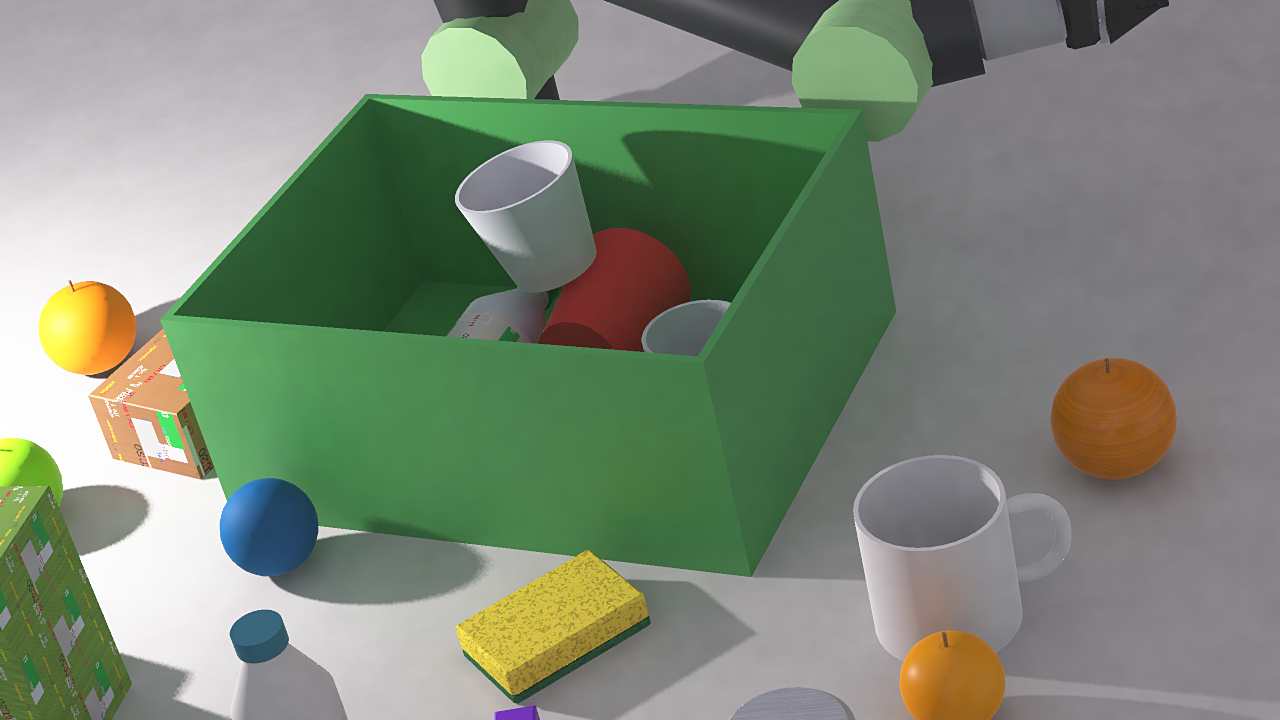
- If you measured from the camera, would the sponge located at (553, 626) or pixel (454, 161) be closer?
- The sponge located at (553, 626).
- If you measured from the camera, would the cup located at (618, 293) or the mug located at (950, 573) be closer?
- The mug.
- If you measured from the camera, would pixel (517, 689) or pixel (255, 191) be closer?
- Pixel (517, 689).
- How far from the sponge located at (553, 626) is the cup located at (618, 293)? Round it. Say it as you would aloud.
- One foot.
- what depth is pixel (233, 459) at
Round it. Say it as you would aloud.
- Six feet.
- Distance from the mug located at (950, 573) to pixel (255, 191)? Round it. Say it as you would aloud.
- Three feet.
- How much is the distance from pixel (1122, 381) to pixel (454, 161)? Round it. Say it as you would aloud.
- Two feet.
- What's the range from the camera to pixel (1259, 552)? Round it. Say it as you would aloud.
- Five feet.
